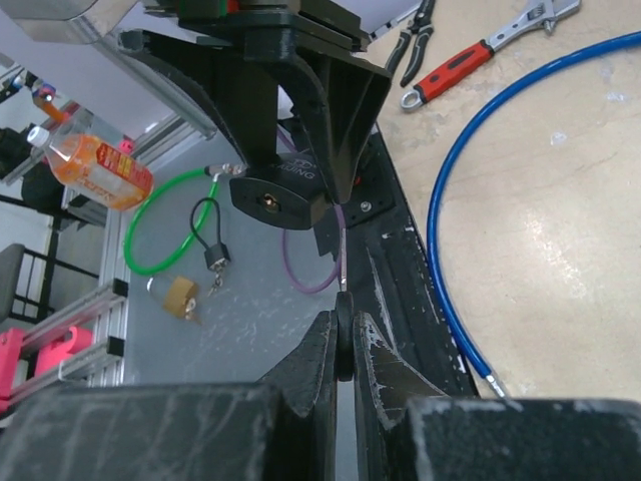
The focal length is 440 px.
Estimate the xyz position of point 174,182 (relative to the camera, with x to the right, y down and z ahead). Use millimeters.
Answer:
(-267, -106, 824)

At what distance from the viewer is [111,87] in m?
0.956

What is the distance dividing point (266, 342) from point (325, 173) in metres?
0.358

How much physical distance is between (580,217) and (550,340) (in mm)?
125

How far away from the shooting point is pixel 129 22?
66.0cm

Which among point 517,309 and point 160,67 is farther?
point 517,309

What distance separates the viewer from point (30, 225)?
271.0cm

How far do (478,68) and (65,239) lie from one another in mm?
2942

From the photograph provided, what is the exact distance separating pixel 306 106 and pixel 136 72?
62.2 cm

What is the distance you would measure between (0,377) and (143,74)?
0.585 m

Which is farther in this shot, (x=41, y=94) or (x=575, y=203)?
(x=41, y=94)

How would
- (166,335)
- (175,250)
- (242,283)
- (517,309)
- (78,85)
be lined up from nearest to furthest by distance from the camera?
(517,309), (242,283), (166,335), (175,250), (78,85)

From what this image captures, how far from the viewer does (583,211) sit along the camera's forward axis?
1.338 feet

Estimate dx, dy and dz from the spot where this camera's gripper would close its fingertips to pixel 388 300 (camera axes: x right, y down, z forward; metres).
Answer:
(0.067, 0.039, 0.338)

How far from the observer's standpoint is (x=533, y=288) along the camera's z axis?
0.406 metres

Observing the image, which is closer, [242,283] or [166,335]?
[242,283]

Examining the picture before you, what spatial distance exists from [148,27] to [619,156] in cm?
65.3

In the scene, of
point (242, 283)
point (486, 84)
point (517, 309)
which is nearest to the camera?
point (517, 309)

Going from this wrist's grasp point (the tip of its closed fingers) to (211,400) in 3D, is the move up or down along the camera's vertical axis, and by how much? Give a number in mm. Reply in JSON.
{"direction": "up", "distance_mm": 16}

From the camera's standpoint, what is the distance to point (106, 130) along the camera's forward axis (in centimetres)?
119.0

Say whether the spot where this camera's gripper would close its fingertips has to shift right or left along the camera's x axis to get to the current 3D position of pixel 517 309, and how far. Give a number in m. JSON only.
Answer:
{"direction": "right", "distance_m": 0.181}

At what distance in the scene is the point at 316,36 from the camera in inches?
7.20

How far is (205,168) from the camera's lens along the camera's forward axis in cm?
76.4

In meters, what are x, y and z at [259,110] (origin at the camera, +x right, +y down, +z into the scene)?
(-0.037, -0.080, 0.272)

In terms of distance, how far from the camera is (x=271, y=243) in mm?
626

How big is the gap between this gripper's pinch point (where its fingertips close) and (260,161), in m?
0.160

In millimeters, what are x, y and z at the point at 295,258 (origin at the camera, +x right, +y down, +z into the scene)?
(-32, 24, 587)
